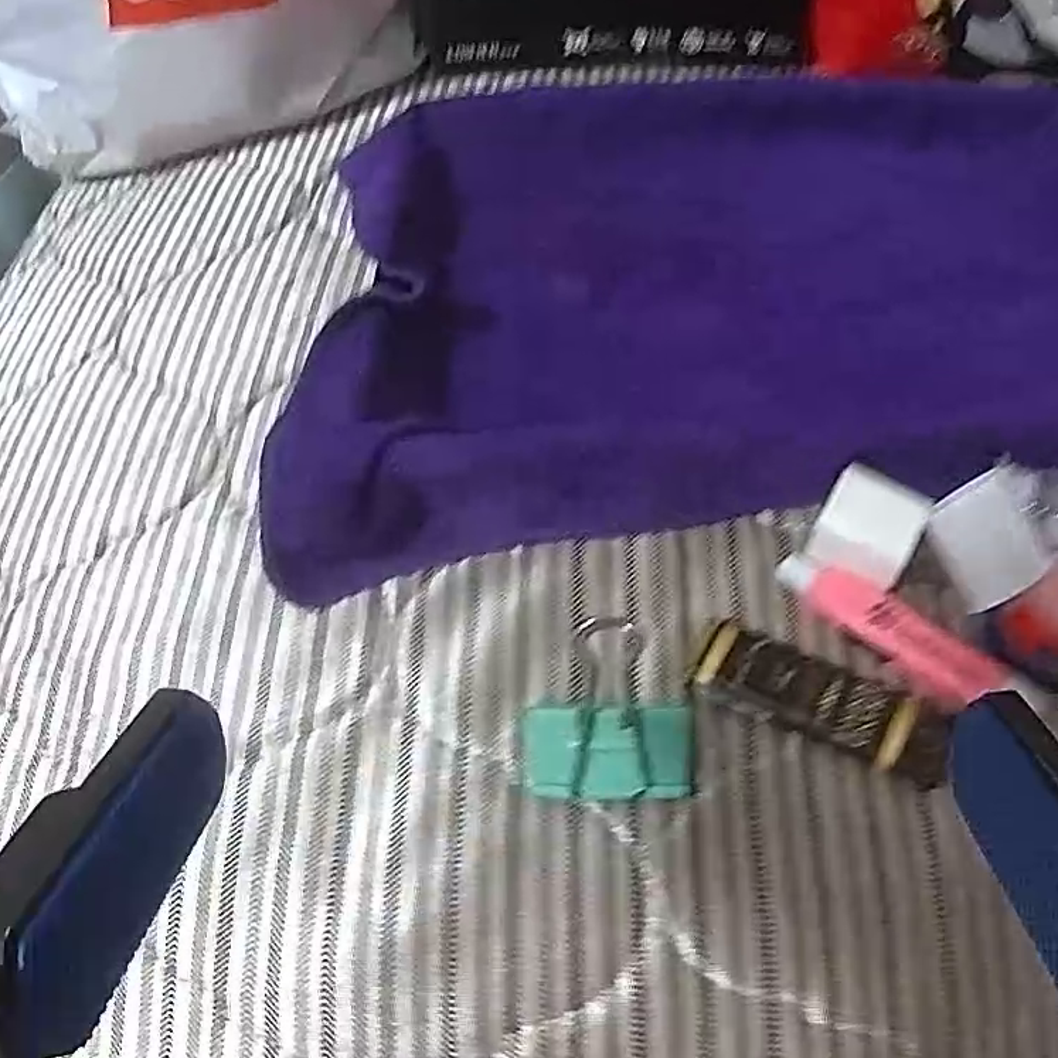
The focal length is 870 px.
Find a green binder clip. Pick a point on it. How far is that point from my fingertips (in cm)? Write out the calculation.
Where the fingertips would meet: at (590, 672), depth ≈ 13.1 cm
Green binder clip: at (585, 747), depth ≈ 22.0 cm
Ahead = object depth − fingertip depth = 22.0 − 13.1 = 8.9 cm
Right of the fingertips ≈ -0.2 cm
Down from the fingertips ≈ 4.5 cm
Total distance = √(ahead² + right² + down²) = √(8.9² + (-0.2)² + 4.5²) = 10.0 cm
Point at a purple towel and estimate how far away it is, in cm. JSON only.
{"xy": [640, 305], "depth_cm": 33.0}
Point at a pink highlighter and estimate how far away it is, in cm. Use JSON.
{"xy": [939, 663], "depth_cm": 22.7}
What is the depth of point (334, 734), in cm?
23.6
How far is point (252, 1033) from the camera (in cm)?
17.9
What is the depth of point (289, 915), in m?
0.201
